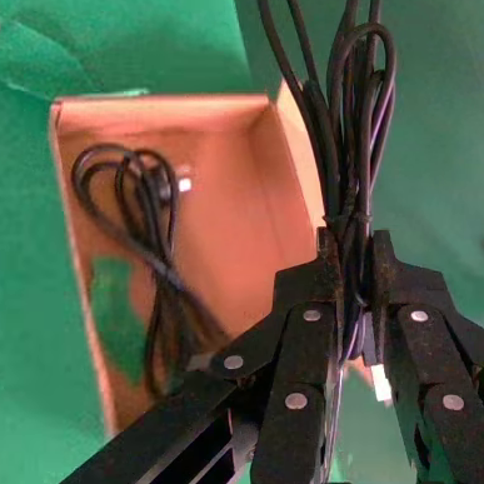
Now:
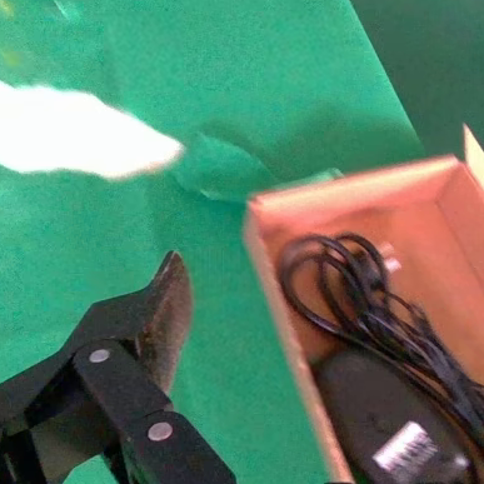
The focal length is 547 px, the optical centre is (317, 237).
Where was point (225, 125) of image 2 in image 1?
[47, 15]
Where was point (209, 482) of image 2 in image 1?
on the gripper
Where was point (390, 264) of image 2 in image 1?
[184, 185]
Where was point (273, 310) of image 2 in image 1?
[61, 210]
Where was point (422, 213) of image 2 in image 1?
[233, 140]
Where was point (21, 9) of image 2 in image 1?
out of view
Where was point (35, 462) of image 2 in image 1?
on the gripper
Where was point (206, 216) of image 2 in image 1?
[8, 107]
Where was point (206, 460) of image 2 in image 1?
on the gripper
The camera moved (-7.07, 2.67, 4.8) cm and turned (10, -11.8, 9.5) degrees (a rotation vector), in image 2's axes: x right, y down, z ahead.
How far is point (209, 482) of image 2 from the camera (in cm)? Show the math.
Match in image 1: it moves with the camera, so can't triangulate
Estimated depth ≈ 7.4 cm
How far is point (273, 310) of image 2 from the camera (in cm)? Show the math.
Match in image 1: (61, 210)
Lens distortion: small
Corrected for the turn = (61, 210) rotated by (-10, 11.8, -9.5) degrees = (192, 336)
Parallax in x = 192 - 273 = -81 px
Pixels from centre = 192 - 317 = -125 px
Depth = (focal length * move right - pixels from centre * move ahead) / parallax = (547 * (-7.07) - (-125) * 4.8) / (-81) = (-3867.29 - (-600)) / (-81) = -3267.29 / (-81) = 40.3 cm
